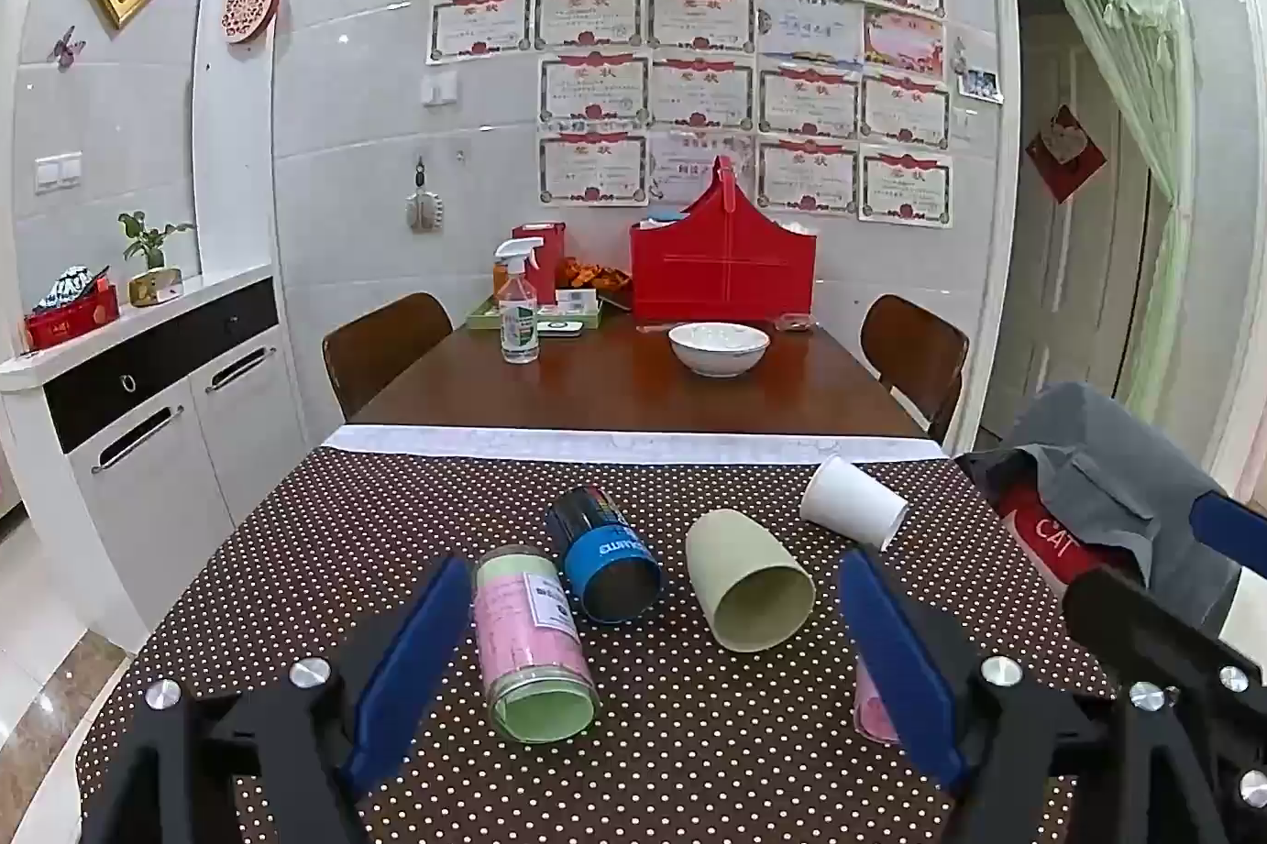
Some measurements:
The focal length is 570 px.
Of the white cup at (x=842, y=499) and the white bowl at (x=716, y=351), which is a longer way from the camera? I think the white bowl.
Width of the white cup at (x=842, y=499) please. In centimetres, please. Just about 6 cm.
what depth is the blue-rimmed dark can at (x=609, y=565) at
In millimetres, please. The camera is 406 mm from the blue-rimmed dark can at (x=609, y=565).
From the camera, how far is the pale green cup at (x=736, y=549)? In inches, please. 15 in, roughly.
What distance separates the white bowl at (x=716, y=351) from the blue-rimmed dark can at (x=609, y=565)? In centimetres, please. Close to 52 cm.
